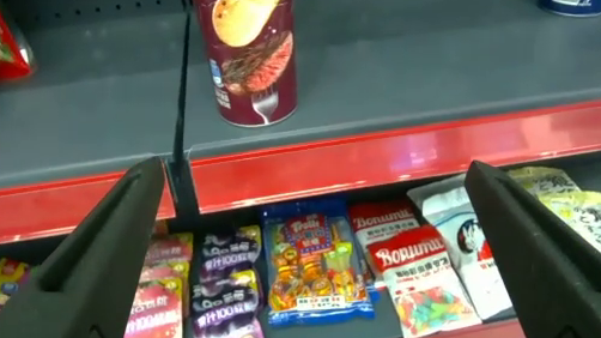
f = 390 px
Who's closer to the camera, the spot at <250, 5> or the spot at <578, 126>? The spot at <250, 5>
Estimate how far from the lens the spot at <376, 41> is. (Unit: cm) About 40.6 centimeters
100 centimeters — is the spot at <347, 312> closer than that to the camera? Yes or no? Yes
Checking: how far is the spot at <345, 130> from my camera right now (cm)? About 29.4 centimeters
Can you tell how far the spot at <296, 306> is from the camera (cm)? About 59.4 centimeters
